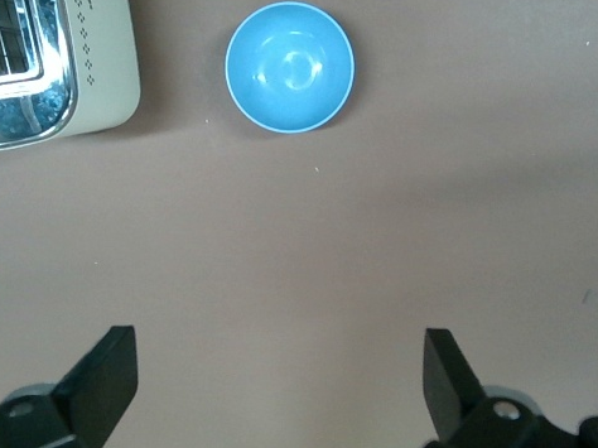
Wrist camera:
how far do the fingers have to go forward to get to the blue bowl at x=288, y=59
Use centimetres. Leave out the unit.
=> 40.1
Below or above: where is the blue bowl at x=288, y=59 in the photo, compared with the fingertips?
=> above
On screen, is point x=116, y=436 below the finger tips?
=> yes
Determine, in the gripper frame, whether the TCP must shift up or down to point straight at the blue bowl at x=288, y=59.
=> up
